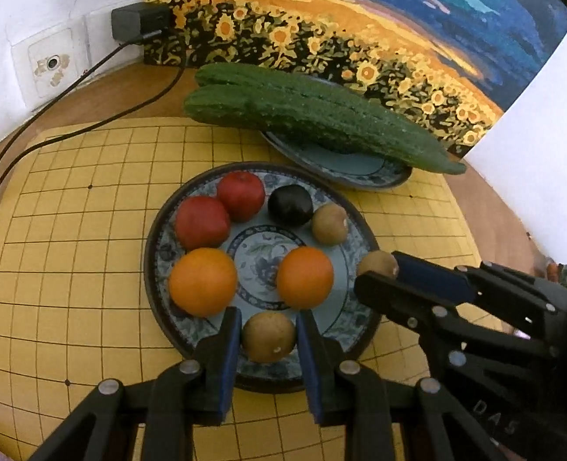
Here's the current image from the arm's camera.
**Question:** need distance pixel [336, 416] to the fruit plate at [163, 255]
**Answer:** Looks like 120 millimetres.

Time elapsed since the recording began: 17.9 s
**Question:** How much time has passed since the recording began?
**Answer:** 17.9 seconds

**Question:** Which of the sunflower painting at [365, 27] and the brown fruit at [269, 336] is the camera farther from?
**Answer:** It's the sunflower painting.

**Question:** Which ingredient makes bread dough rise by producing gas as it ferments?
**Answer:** Yeast

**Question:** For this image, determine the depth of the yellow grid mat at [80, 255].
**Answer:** Around 132 millimetres.

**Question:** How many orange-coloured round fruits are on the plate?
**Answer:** Two

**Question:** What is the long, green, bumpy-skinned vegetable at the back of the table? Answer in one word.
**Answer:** Cucumber

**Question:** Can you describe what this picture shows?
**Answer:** A black gripper reaches over a patterned plate of round produce on a yellow grid-patterned surface, with long green vegetables resting on another plate behind it and a colourful floral picture against the wall.

